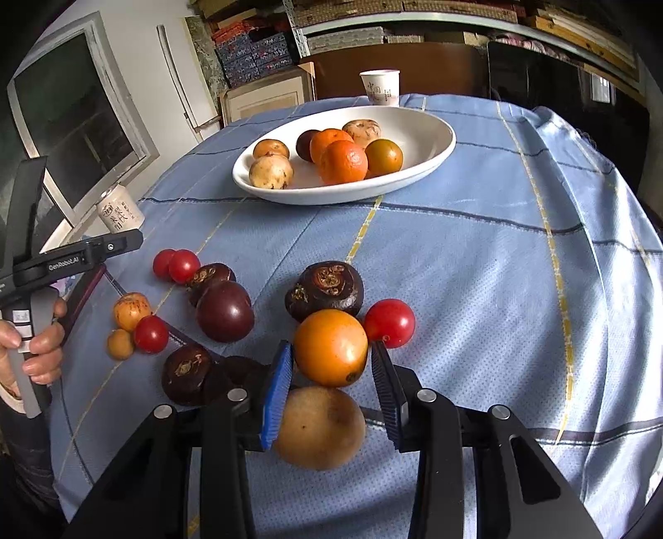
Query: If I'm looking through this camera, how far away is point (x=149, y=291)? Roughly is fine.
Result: 216 mm.
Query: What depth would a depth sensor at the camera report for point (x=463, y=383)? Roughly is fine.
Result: 113 mm.
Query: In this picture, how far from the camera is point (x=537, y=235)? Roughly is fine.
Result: 156 mm.
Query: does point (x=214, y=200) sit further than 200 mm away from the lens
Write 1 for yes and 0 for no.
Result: 1
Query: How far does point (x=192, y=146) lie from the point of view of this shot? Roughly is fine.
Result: 1211 mm.
